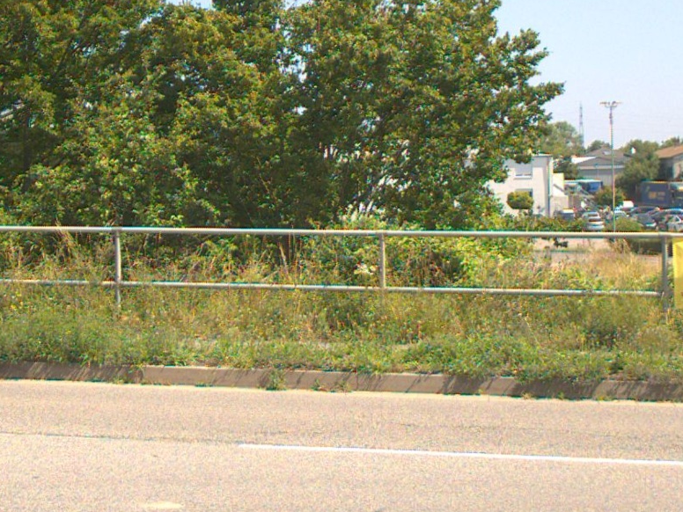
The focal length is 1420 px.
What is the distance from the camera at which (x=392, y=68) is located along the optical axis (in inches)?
757

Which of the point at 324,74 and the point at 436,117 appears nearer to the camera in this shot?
the point at 324,74

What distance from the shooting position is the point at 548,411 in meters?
11.4

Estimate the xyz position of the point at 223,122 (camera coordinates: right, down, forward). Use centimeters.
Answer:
(-147, -158, 1758)

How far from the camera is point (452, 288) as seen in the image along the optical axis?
51.5 feet

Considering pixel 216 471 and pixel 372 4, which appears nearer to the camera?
pixel 216 471

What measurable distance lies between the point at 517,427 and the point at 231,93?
28.3ft

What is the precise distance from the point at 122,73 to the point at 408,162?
4.53 metres

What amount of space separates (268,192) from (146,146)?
2.58 m

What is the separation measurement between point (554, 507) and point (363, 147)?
14.5 m

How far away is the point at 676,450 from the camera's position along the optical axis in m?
9.36

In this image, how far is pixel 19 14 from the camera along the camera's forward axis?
18741mm

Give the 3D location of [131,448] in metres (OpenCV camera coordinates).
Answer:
(-1.32, 1.16, 8.93)

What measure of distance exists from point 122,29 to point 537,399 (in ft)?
31.2

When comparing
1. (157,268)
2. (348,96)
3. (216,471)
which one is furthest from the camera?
(348,96)

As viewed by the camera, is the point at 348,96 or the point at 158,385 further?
the point at 348,96

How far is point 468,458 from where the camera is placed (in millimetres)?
8869

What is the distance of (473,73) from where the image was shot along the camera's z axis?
2019 cm

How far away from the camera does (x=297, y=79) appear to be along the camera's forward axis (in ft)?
57.7

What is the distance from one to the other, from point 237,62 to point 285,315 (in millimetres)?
3496

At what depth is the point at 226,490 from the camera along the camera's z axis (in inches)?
308

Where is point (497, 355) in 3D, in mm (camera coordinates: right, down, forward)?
(1369, 835, 12784)

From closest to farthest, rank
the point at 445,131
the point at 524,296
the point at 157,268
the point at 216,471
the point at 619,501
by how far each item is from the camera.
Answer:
1. the point at 619,501
2. the point at 216,471
3. the point at 524,296
4. the point at 157,268
5. the point at 445,131
